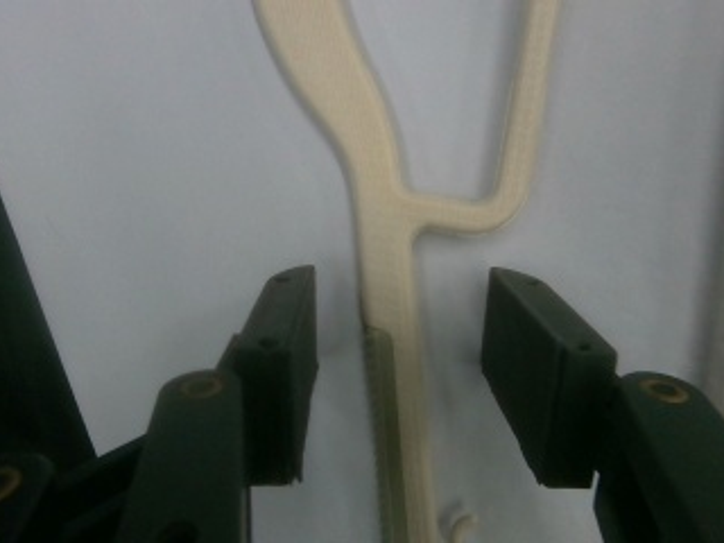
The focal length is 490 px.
[request] In three-dimensional space, how far apart are pixel 480,75 and pixel 125,109?
[reply] 83 millimetres
[request] Tell me how far into the scene pixel 693,351 sits, measured from the camera.
[reply] 114 millimetres
[request] How far away from the viewer does pixel 537,412 sit?
[reply] 72 millimetres
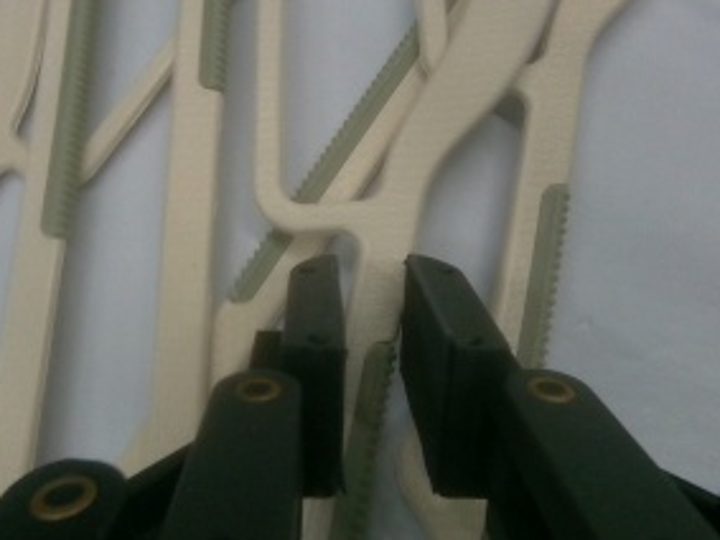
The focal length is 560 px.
[request] In three-dimensional space, how far apart are pixel 217,340 and pixel 566,352?
[reply] 73 millimetres
[request] Tell me how far into the scene pixel 283,388 sits, measured from the camera.
[reply] 68 millimetres
[request] How far away from the viewer does pixel 125,90 sit?
[reply] 139 millimetres
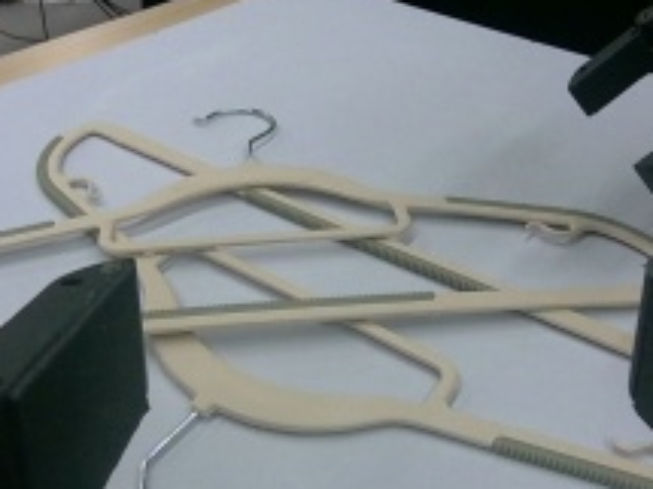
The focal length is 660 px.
[request] In three-dimensional space, how far apart are pixel 247,177 and pixel 338,135?
[reply] 78 millimetres
[request] Tell me how far into the scene pixel 636,123 sits, measured from the camera.
[reply] 443 millimetres
[request] How far away from the viewer does pixel 499,129 sit?
[reply] 433 millimetres
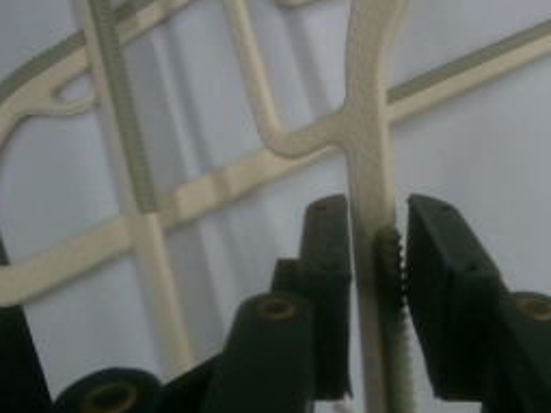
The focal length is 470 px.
[request] In three-dimensional space, how far apart are pixel 89,178 and pixel 83,167?
[reply] 4 millimetres
[request] Tell me how far into the scene pixel 89,178 sits, measured from the camera.
[reply] 169 millimetres
[request] How far away from the viewer does pixel 359,286 sit?
[reply] 91 millimetres
